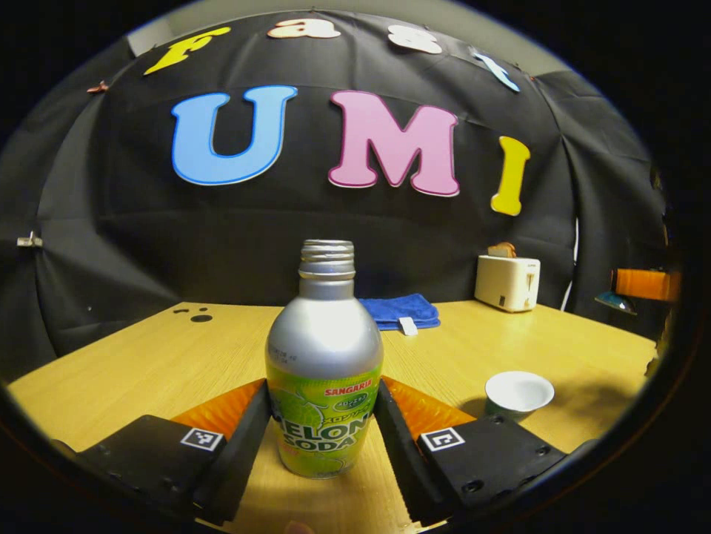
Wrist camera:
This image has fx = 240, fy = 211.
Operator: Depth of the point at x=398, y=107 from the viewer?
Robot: 48.6 centimeters
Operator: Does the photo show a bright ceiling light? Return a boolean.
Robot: false
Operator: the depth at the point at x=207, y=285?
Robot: 51.1 centimeters
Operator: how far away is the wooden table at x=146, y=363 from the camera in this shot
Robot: 21.2 centimeters
